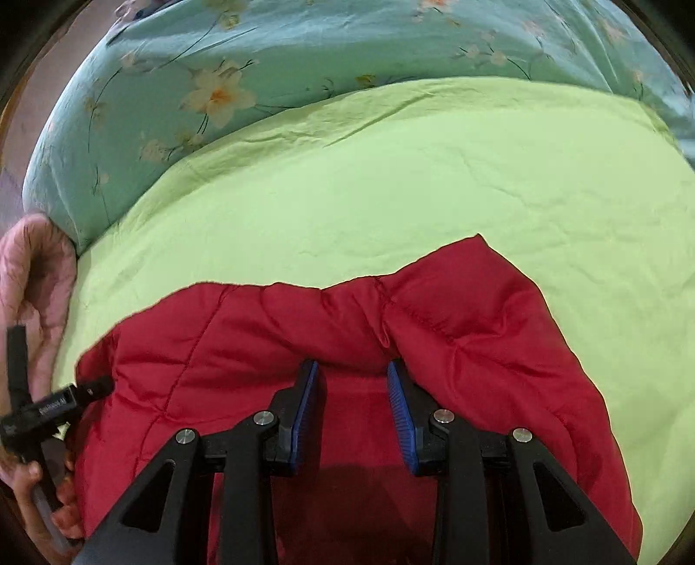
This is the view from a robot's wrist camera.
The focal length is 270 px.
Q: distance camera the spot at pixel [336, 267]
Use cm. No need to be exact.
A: about 22 centimetres
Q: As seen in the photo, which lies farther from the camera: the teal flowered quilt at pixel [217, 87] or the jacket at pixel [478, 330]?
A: the teal flowered quilt
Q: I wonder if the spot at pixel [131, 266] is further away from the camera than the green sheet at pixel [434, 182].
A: yes
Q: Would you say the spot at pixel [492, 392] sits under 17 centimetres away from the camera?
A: yes
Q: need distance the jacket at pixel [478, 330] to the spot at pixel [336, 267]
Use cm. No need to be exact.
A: about 13 centimetres
